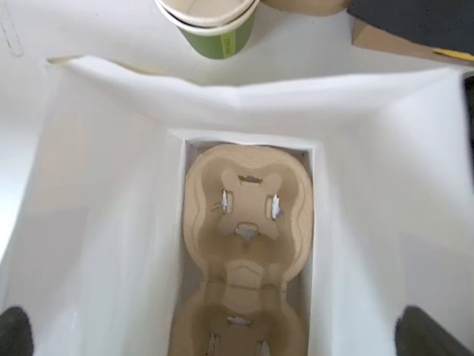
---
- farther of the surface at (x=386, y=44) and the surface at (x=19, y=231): surface at (x=386, y=44)
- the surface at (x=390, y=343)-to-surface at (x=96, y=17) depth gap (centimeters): 24
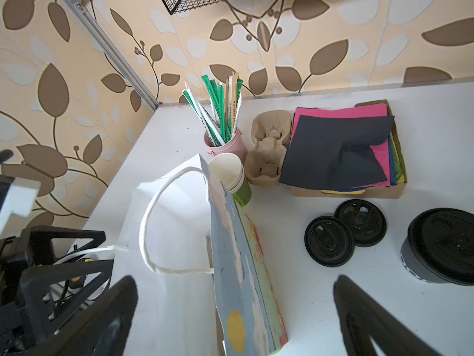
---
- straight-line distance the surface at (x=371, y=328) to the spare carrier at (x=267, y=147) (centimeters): 44
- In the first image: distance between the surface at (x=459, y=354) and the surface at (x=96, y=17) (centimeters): 39
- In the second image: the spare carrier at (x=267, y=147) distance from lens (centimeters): 50
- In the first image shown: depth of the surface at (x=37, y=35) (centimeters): 37
